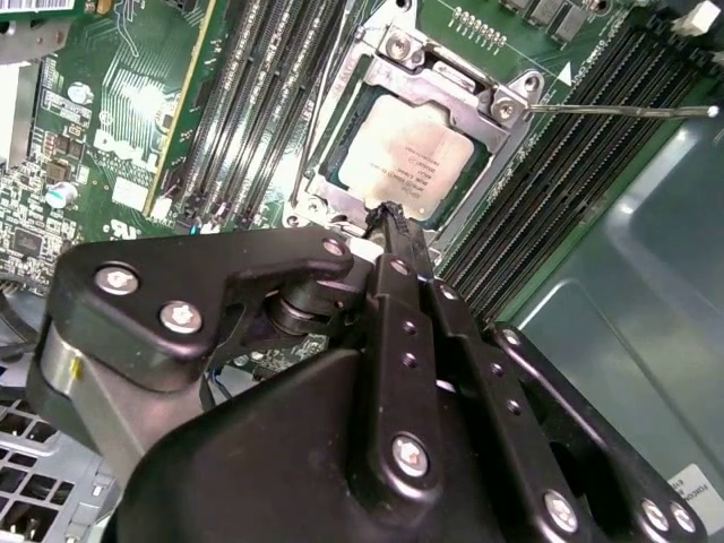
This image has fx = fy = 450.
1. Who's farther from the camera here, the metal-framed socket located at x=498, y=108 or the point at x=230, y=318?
the metal-framed socket located at x=498, y=108
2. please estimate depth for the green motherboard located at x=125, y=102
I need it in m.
0.171 m
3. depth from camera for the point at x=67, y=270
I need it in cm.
7.1 cm
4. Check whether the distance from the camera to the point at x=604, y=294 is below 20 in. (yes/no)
yes
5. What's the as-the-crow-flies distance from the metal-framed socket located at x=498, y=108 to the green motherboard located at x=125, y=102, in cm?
14.3 cm
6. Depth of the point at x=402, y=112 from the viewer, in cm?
16.7 cm
